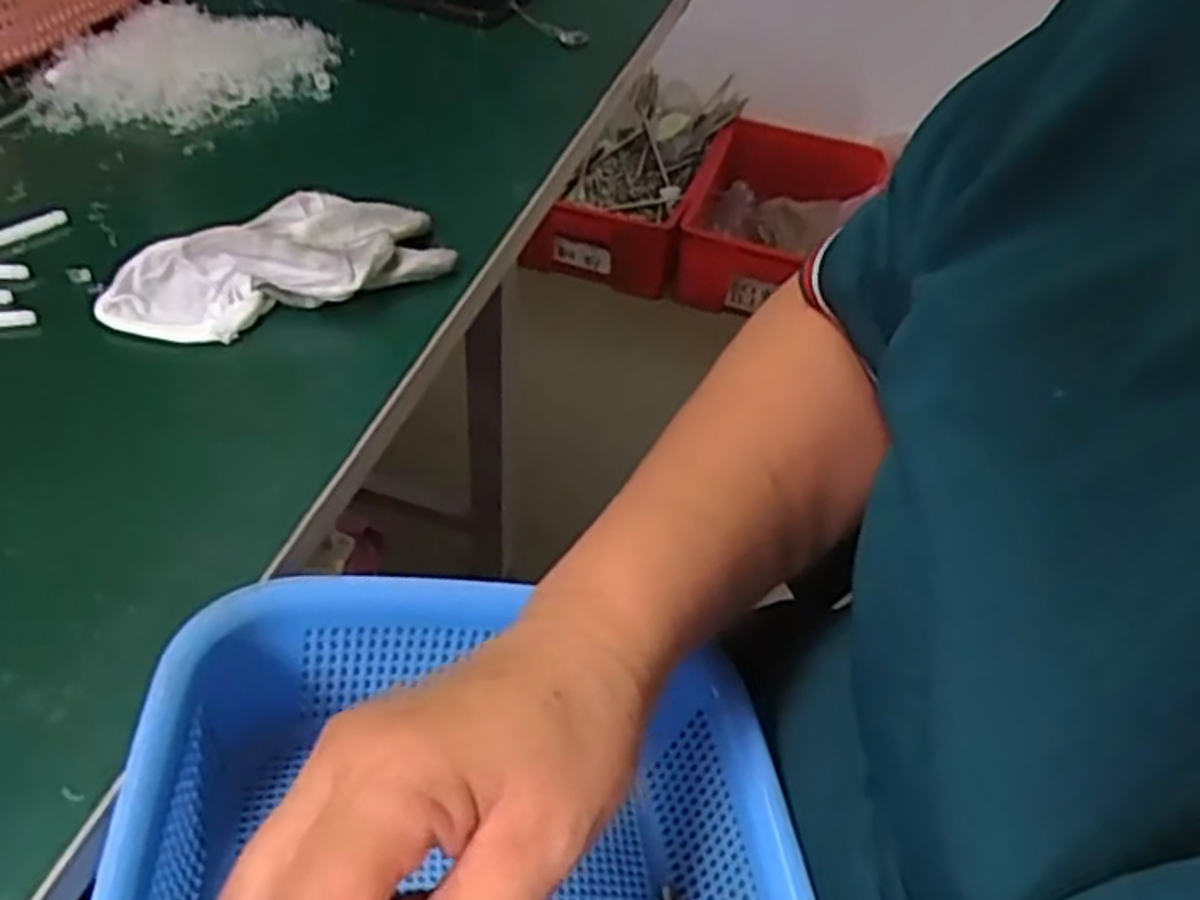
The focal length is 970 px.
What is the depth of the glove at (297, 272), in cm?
45.1
